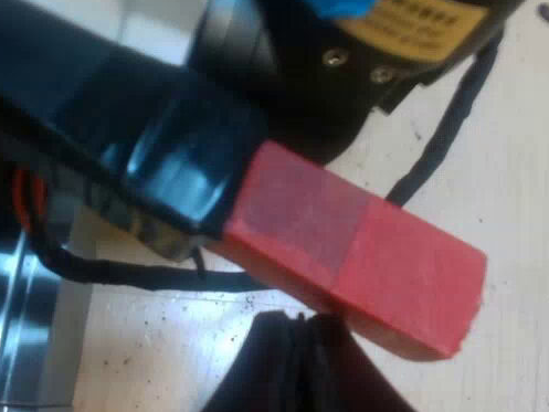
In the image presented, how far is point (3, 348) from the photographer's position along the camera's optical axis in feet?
0.732

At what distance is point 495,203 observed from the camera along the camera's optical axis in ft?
1.141

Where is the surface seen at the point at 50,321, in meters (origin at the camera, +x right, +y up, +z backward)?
(-0.078, -0.040, -0.235)

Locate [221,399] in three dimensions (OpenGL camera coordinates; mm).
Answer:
(-7, -25, -86)

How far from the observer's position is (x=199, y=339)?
29.5cm

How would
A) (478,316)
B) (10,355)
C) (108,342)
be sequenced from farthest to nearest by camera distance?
(478,316), (108,342), (10,355)

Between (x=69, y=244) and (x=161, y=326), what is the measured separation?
0.063 m

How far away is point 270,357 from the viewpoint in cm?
9.6

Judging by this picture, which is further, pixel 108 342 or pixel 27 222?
pixel 108 342

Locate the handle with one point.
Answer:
[169,155]

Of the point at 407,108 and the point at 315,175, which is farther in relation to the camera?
the point at 407,108

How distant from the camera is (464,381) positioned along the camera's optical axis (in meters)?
0.320

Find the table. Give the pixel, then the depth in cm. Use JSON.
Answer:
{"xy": [511, 144], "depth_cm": 35.9}

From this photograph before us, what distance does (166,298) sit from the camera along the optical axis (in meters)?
0.296

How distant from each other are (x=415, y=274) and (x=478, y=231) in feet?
0.797

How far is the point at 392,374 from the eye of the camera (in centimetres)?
31.3

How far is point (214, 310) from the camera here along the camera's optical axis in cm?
30.0

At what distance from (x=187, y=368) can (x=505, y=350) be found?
15.5 centimetres
